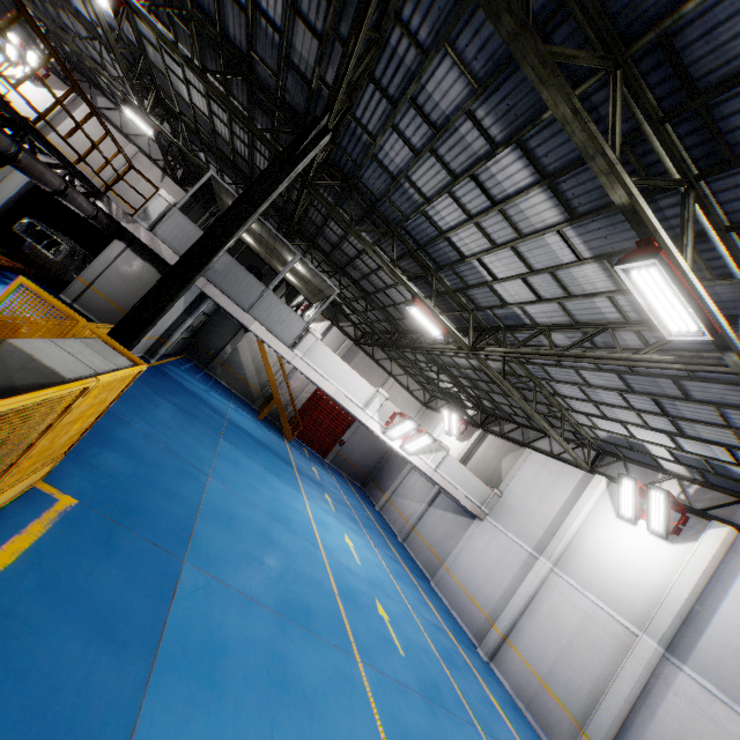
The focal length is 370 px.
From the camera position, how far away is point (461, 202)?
876cm

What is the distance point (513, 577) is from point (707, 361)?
11736 mm

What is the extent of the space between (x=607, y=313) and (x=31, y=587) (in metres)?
10.9

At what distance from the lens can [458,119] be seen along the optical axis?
6848mm

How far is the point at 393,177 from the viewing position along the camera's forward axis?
969cm

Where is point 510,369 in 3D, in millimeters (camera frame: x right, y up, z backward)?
(5603, 23, -14758)

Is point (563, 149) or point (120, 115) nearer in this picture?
point (563, 149)

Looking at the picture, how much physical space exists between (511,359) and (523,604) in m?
8.92

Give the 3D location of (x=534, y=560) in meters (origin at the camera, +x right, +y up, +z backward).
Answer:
(6.40, -7.39, -14.38)

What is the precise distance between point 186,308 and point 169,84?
856 cm

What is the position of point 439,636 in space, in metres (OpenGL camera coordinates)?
(2.27, -8.65, -12.01)

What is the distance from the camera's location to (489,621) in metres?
14.1

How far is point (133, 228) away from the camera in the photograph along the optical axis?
1227cm

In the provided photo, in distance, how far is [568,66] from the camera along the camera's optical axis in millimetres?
5066

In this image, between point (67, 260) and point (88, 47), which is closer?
point (67, 260)

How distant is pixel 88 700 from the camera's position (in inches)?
138

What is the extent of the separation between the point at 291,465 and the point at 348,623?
1055cm

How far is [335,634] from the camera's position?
25.1ft

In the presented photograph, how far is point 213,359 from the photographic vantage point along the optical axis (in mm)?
24500

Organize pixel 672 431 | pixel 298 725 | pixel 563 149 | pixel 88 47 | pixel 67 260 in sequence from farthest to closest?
pixel 88 47
pixel 67 260
pixel 672 431
pixel 563 149
pixel 298 725

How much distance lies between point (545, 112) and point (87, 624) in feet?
29.9

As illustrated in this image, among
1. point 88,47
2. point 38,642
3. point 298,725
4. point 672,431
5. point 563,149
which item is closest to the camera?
point 38,642

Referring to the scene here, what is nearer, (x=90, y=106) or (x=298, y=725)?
(x=298, y=725)
